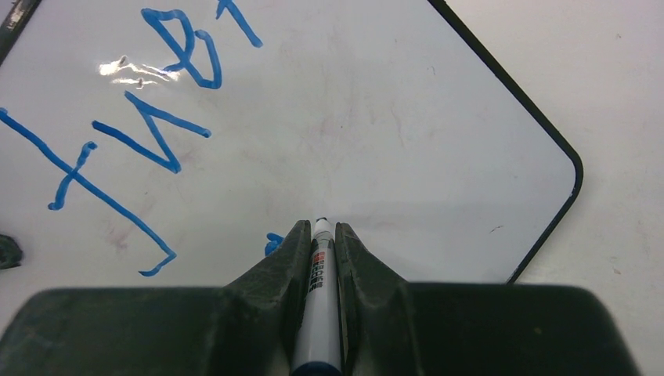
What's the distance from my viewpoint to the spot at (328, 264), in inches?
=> 4.4
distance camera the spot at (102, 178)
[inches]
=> 5.8
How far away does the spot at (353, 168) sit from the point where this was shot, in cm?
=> 17.5
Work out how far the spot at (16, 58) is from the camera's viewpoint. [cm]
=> 13.0
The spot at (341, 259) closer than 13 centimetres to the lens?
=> yes
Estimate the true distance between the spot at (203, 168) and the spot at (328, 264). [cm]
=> 8.1
